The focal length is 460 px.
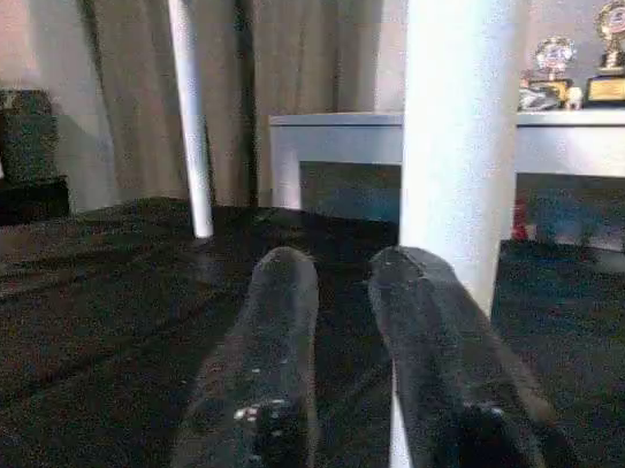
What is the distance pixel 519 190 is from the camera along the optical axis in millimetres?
591

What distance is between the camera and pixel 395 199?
2.354 feet

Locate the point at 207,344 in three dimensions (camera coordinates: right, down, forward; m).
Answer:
(-0.078, 0.084, 0.341)

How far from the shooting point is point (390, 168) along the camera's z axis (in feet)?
2.319

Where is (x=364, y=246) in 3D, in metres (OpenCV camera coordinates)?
(0.066, 0.017, 0.574)

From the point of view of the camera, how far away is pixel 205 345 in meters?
0.339

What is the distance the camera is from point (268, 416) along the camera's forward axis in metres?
0.069

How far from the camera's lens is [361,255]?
538 mm

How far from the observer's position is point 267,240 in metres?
0.616

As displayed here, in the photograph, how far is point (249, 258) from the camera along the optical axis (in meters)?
0.547
